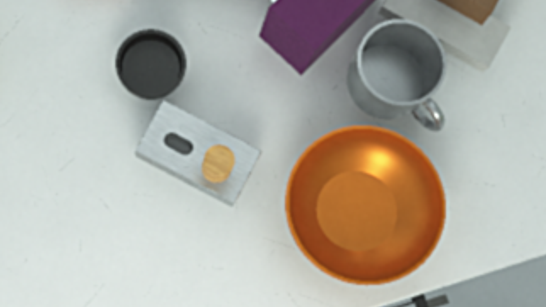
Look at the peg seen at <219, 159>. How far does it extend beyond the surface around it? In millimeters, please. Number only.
39
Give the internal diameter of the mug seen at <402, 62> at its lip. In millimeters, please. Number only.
78
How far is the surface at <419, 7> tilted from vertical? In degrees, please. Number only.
90
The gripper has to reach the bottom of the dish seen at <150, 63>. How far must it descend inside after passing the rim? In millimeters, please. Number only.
17
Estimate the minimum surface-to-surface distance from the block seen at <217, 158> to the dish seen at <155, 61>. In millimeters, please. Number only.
6
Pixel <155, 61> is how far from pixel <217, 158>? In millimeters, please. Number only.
141
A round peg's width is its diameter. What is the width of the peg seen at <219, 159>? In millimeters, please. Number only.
29
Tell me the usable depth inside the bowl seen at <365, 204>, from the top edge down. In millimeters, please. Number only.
41
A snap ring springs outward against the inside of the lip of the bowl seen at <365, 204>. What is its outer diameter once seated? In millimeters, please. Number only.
146
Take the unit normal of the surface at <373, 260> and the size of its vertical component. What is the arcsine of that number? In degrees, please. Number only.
54
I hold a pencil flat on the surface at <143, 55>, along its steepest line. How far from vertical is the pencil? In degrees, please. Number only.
90
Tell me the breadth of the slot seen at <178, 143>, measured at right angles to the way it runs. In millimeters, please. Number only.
16
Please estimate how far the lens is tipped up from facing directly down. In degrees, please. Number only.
14
